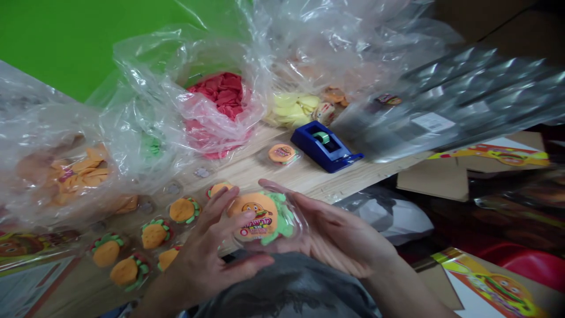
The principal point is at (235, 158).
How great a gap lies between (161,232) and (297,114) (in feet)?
1.572

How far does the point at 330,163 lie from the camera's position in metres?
0.305

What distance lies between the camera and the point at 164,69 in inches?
12.26

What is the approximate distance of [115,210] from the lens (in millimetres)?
339

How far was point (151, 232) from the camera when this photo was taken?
0.297 meters

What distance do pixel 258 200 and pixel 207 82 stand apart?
50.4 cm

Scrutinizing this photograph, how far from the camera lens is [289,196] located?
0.508ft

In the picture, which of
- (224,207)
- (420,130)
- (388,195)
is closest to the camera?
(224,207)

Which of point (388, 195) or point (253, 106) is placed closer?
point (253, 106)

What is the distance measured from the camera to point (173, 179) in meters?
0.368

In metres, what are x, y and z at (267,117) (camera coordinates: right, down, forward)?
(0.085, -0.146, 0.369)

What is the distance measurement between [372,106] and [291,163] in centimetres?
21.2

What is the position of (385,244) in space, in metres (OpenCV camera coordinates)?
(0.129, 0.097, 0.118)

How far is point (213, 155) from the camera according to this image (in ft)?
1.251

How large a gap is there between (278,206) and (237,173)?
218mm

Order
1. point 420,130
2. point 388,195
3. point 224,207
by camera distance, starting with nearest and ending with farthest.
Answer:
point 224,207, point 420,130, point 388,195

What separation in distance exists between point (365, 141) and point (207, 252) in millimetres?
401

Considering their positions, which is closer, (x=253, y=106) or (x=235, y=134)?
(x=235, y=134)

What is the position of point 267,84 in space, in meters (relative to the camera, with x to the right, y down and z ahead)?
(0.070, -0.216, 0.302)

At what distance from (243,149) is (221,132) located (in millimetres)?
125

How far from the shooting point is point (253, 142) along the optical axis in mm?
392

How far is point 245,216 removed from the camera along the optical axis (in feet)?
0.423
